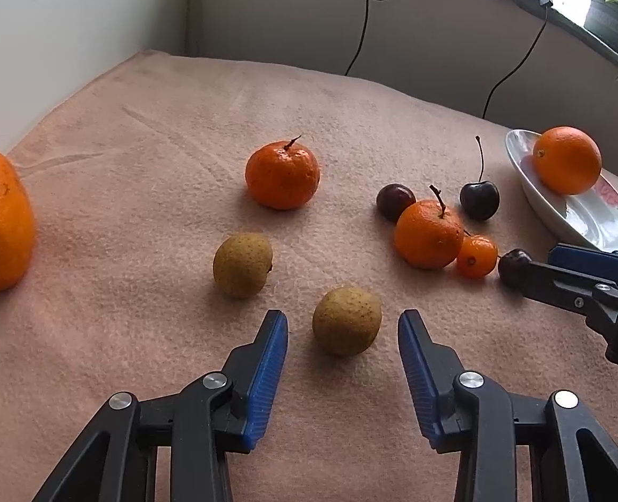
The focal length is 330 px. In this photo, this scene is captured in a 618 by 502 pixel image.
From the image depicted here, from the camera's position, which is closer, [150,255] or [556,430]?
[556,430]

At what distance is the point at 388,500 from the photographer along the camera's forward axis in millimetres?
91

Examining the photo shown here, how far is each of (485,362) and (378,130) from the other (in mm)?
197

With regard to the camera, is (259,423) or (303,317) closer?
(259,423)

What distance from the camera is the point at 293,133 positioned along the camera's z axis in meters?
0.23

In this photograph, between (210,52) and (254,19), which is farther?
(210,52)

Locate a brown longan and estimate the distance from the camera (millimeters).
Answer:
(346,320), 118 millimeters

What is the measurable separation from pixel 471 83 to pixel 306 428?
1.681 ft

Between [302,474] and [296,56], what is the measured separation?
0.49 meters

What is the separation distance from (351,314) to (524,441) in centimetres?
7.5

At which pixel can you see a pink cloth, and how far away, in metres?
(137, 137), 0.205 metres

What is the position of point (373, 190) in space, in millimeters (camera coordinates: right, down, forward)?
(41, -39, 203)

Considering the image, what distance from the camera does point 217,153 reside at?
0.666 feet

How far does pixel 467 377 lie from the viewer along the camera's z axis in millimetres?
74

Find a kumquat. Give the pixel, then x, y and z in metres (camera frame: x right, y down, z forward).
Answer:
(477,256), at (0.090, 0.004, 0.159)

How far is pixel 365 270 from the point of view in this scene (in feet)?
0.53

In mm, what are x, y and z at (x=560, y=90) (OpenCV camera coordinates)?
(429, -276, 388)

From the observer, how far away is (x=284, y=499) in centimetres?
8.9

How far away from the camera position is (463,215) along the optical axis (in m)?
0.20

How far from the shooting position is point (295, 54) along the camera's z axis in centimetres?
42.3
